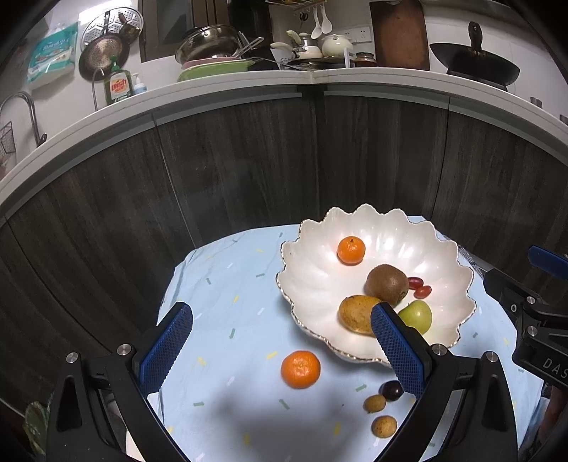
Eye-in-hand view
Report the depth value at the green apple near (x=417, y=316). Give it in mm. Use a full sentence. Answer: From the lens, the green apple near (x=417, y=316) is about 209 mm away.
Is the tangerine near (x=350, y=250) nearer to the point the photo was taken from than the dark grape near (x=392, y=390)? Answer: No.
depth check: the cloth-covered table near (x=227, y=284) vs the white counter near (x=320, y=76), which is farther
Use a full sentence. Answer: Between the cloth-covered table near (x=227, y=284) and the white counter near (x=320, y=76), the one lying at greater depth is the white counter.
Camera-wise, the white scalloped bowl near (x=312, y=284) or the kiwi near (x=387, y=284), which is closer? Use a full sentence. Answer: Looking at the white scalloped bowl near (x=312, y=284) and the kiwi near (x=387, y=284), the camera sits closer to the kiwi.
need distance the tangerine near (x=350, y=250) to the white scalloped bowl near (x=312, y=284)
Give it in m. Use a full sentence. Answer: Measured point to point, the tangerine near (x=350, y=250) and the white scalloped bowl near (x=312, y=284) are 0.08 m apart.
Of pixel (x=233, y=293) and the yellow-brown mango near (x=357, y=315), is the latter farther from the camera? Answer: No.
